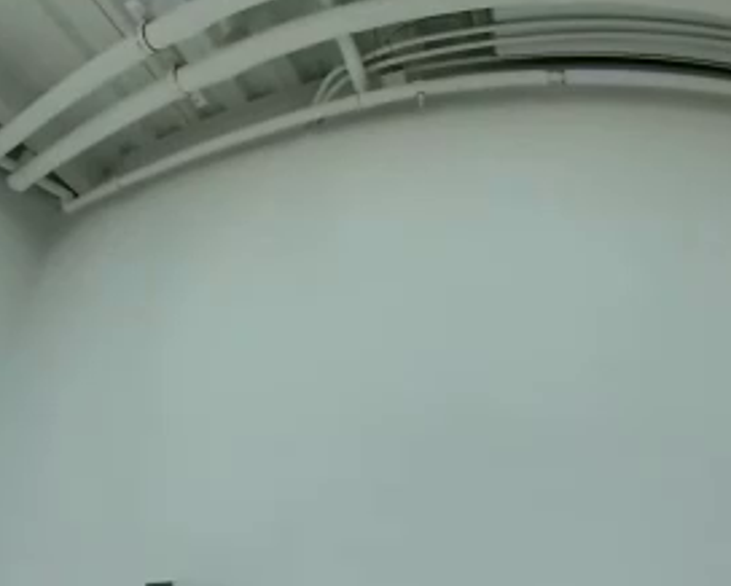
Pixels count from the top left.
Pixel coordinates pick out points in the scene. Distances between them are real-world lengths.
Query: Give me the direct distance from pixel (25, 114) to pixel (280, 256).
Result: 110.4 centimeters
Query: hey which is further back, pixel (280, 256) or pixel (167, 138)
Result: pixel (167, 138)
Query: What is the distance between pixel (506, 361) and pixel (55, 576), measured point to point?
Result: 130.1 centimeters
